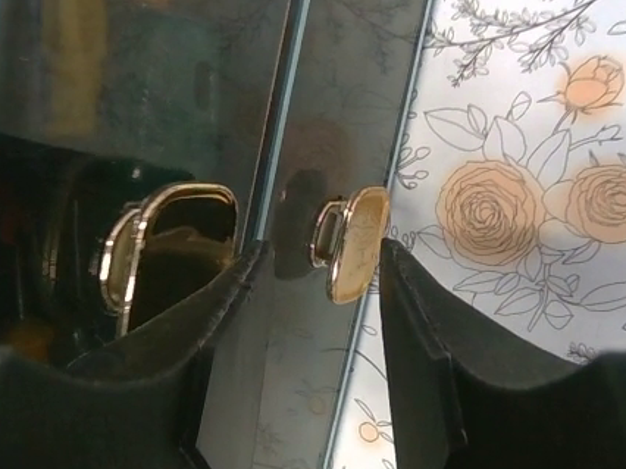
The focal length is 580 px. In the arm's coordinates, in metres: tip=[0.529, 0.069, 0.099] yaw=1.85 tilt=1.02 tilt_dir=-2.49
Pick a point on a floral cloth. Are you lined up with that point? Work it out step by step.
Floral cloth: at (597, 174)
Going straight down, the gripper lands at: (439, 239)
Offset right in the image ≈ 0.055 m
Offset up in the image ≈ 0.023 m
Image right, in the arm's axes = (cos(yaw), sin(yaw)) = (cos(1.85), sin(1.85)) = (-0.276, 0.961)
Image up, in the arm's axes = (-sin(yaw), cos(yaw)) = (-0.961, -0.276)
Move = offset right × image right + offset up × image up = 0.055 × (-0.276, 0.961) + 0.023 × (-0.961, -0.276) = (-0.037, 0.047) m
New position = tip + move = (0.529, 0.069) + (-0.037, 0.047) = (0.492, 0.116) m
Length of the move = √((-0.037)² + 0.047²) = 0.060 m
Lined up (within 0.02 m)? 0.060 ≥ 0.02, so no
